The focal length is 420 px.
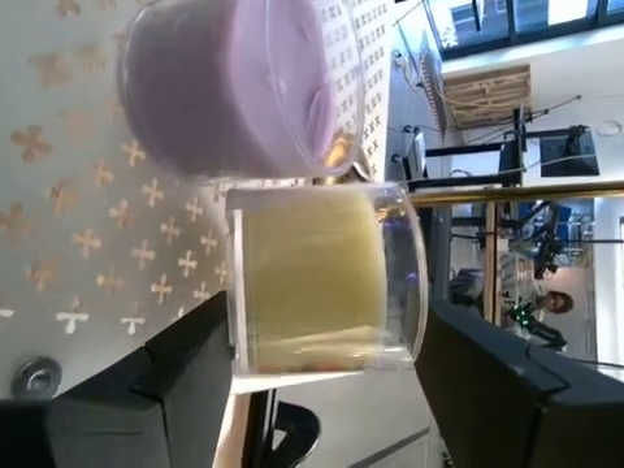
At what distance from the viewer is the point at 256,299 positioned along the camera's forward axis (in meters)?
0.09

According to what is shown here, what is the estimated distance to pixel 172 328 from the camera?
79mm

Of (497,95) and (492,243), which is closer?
(492,243)

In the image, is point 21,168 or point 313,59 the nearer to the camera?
point 21,168

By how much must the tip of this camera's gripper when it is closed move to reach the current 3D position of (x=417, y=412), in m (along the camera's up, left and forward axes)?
(-1.721, -1.019, 4.034)

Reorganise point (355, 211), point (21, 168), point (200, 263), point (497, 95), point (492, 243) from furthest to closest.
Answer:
point (497, 95)
point (492, 243)
point (200, 263)
point (355, 211)
point (21, 168)

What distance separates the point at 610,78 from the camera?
4810mm

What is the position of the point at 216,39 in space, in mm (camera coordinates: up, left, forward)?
(40, 20, 86)

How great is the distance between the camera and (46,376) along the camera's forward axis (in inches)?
3.12

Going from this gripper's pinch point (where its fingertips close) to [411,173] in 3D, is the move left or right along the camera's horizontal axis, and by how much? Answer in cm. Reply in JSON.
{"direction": "right", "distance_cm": 85.6}

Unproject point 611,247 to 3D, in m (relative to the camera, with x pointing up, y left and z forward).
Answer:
(-0.115, -2.497, 3.636)

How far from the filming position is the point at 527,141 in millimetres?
3320

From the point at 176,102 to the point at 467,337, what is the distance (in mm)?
79

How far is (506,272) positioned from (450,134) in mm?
3134

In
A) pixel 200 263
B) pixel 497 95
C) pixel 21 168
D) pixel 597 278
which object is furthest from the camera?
pixel 497 95

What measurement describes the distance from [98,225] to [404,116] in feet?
13.09

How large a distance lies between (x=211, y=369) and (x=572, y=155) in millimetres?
3631

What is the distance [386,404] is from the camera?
3.41m

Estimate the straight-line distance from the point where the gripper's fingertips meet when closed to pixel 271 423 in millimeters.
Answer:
344

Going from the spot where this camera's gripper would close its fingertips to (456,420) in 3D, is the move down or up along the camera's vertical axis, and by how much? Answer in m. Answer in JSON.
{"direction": "down", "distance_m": 0.017}

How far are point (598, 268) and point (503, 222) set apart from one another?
127.4cm

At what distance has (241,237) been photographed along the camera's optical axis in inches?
3.69

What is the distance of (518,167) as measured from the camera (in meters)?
3.24

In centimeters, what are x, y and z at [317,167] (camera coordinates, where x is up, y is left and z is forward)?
(1.8, -0.1, 11.1)

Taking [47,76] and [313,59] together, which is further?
[313,59]

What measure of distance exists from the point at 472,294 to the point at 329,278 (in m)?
3.13

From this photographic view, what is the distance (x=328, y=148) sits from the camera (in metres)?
0.12
